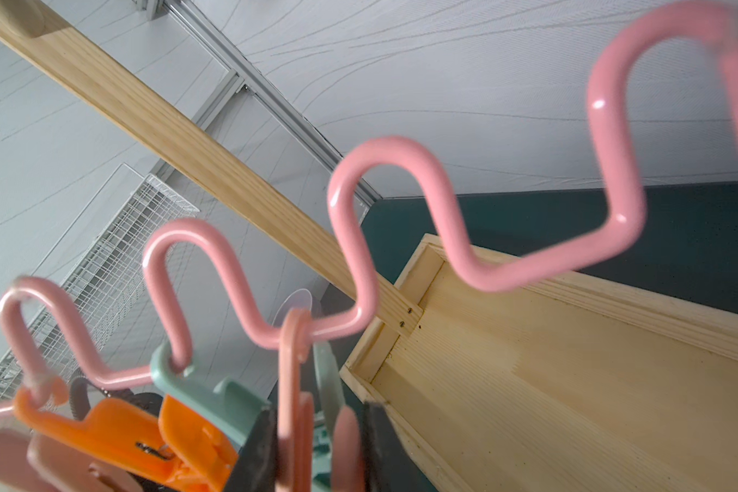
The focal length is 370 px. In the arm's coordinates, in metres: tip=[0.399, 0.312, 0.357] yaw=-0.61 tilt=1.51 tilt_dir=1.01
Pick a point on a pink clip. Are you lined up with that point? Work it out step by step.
Pink clip: pixel (292, 442)
Going straight down, the gripper lands at: (317, 426)
Offset right in the picture ~ 0.001 m
Offset up in the picture ~ -0.008 m
Picture right, in the arm's axes = (cos(yaw), sin(yaw)) = (cos(-0.61), sin(-0.61)) = (0.820, -0.573)
Picture up, in the arm's axes = (-sin(yaw), cos(yaw)) = (0.573, 0.820)
Move = offset right * picture right + offset up * picture up = 0.001 * (0.820, -0.573) + (-0.008) * (0.573, 0.820) = (-0.004, -0.007) m
Goal = tip + move = (0.399, 0.312) + (-0.004, -0.007) = (0.395, 0.305) m
Distance to move = sqrt((-0.004)**2 + (-0.007)**2) = 0.008 m
Lined up (within 0.02 m)? 0.008 < 0.02, so yes
